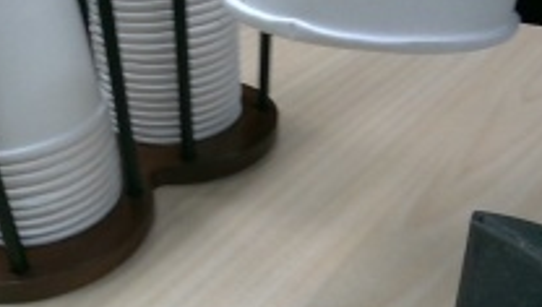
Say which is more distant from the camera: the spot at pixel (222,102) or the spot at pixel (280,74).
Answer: the spot at pixel (280,74)
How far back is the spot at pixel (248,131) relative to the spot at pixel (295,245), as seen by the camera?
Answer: 6.1 centimetres
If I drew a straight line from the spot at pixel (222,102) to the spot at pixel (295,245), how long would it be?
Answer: 9.1 centimetres
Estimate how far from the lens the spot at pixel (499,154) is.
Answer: 30.8 centimetres
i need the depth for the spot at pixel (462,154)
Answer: 30.6 centimetres
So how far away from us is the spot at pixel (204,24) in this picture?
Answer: 26.7 centimetres
